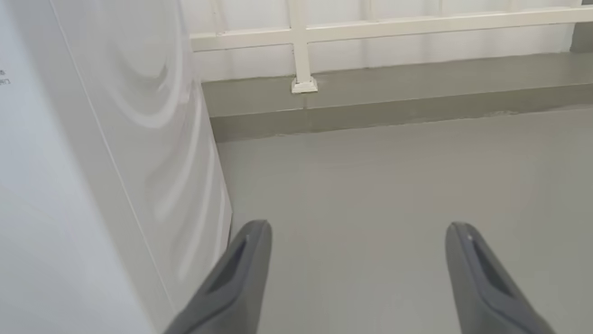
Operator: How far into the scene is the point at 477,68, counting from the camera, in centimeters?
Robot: 117.0 centimeters or so.
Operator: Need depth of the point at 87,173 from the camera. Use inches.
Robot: 13.6 inches from the camera.
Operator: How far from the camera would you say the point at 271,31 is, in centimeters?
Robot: Close to 104.7 centimeters.
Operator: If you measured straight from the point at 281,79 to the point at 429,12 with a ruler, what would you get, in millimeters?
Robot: The distance is about 423 millimeters.
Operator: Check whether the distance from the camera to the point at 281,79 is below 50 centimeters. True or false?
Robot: False.
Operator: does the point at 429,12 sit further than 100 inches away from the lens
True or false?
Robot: False.
